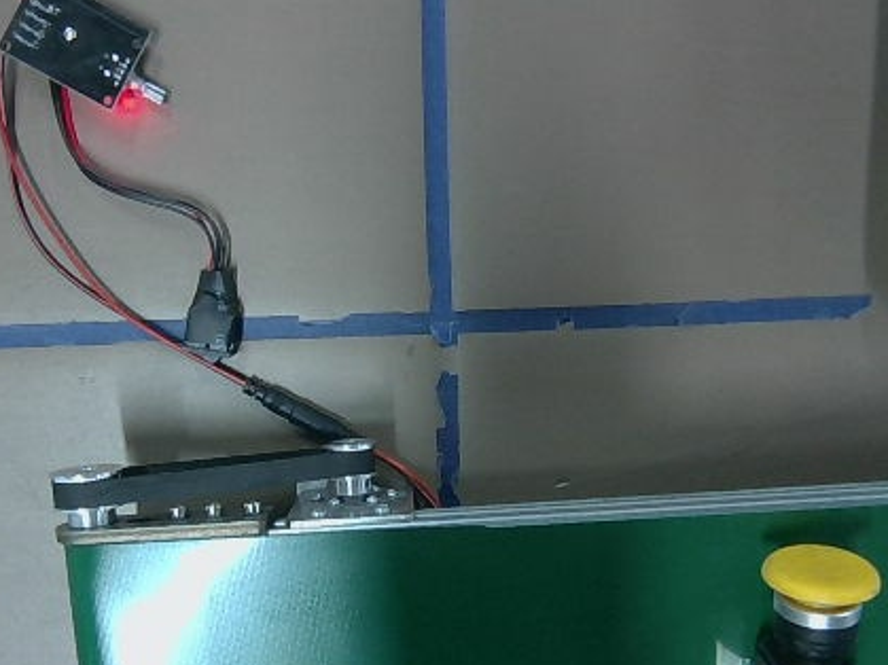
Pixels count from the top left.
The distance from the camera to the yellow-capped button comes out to 358 millimetres.
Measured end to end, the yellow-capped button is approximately 39 millimetres.
